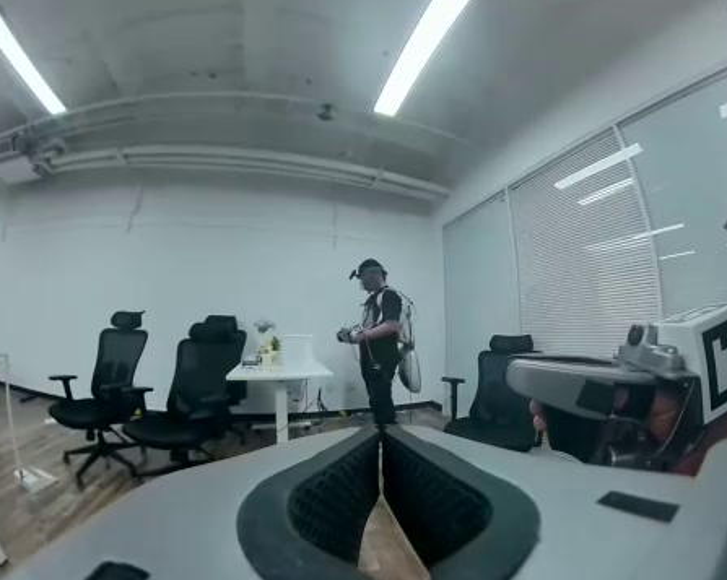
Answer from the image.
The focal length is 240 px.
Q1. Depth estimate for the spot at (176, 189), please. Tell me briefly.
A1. About 243 centimetres from the camera.

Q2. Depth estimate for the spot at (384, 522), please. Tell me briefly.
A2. About 97 centimetres from the camera.

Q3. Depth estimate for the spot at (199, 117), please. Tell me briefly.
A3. About 232 centimetres from the camera.

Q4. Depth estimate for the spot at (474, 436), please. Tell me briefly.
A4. About 112 centimetres from the camera.

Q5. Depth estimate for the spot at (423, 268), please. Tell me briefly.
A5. About 315 centimetres from the camera.

